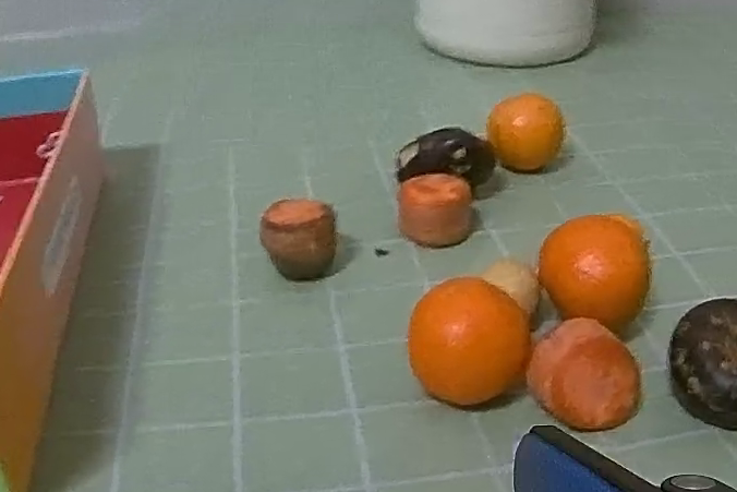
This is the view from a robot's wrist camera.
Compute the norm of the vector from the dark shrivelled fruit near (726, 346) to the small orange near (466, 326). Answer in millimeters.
~84 mm

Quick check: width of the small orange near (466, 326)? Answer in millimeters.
The small orange near (466, 326): about 38 mm.

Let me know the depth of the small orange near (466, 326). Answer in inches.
Its depth is about 9.2 in.

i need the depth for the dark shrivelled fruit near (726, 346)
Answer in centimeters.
The camera is 21.7 cm from the dark shrivelled fruit near (726, 346).

